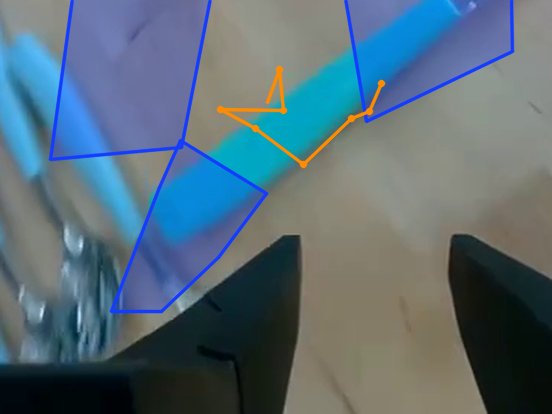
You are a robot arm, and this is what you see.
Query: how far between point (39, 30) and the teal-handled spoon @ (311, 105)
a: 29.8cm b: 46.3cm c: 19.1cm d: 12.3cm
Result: d: 12.3cm
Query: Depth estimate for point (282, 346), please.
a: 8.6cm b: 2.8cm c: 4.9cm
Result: a: 8.6cm
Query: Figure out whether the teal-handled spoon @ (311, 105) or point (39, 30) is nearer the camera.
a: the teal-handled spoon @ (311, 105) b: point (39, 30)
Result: a: the teal-handled spoon @ (311, 105)
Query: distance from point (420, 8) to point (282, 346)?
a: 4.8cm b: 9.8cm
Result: b: 9.8cm
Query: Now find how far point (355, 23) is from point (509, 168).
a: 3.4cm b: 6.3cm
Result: b: 6.3cm
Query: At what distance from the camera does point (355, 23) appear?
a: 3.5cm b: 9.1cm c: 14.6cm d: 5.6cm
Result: c: 14.6cm
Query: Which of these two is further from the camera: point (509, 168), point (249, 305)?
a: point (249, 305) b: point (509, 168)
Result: b: point (509, 168)
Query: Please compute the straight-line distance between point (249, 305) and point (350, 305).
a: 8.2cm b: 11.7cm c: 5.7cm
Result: a: 8.2cm
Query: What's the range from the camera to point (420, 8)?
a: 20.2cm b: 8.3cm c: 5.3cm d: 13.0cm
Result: d: 13.0cm
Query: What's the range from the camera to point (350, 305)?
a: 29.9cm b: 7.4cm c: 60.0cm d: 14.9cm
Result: d: 14.9cm
